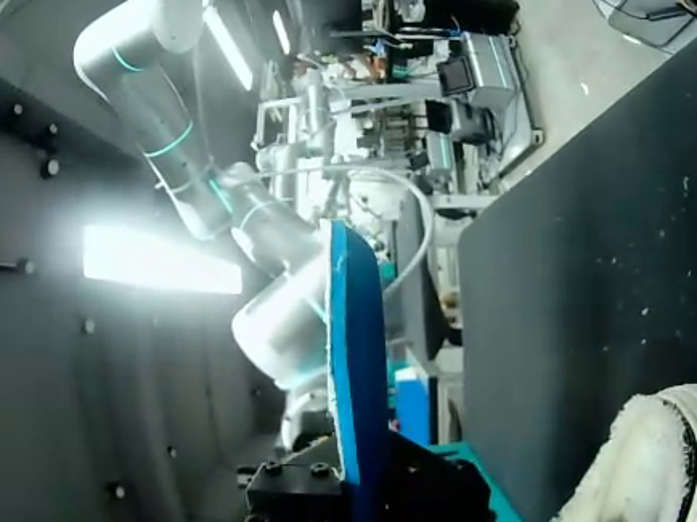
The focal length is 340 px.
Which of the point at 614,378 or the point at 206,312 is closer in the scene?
the point at 614,378

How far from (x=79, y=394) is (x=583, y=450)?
286.7 cm

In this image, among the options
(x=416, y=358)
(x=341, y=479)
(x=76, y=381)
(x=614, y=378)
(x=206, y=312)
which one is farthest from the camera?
(x=206, y=312)

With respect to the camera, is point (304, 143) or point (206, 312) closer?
point (304, 143)

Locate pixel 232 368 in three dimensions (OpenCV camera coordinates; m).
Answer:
(-1.536, 1.359, 4.089)

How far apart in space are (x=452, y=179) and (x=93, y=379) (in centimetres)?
354.7

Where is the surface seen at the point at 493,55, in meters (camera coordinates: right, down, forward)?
(0.775, -1.187, 1.523)

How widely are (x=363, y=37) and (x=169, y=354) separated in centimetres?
320.8

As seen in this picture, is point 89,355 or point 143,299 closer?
point 89,355

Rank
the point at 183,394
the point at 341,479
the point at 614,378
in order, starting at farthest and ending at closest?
1. the point at 183,394
2. the point at 614,378
3. the point at 341,479

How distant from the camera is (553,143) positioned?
135.8 cm

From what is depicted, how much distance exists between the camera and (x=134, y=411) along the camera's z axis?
234.3 centimetres

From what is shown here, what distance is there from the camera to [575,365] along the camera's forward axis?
224 millimetres

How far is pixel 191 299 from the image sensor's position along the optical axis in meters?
3.437

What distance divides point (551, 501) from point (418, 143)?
3.730m

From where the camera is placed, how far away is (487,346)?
46.8 cm

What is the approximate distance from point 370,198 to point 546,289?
3.966m

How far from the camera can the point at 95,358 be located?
2052mm

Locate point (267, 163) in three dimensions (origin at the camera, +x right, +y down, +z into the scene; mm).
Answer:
(-347, -428, 1396)

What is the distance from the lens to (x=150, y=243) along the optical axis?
200.1 centimetres

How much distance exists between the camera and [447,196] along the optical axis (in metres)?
1.259

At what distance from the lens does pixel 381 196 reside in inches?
161.56

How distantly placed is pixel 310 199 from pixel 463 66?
4.408ft
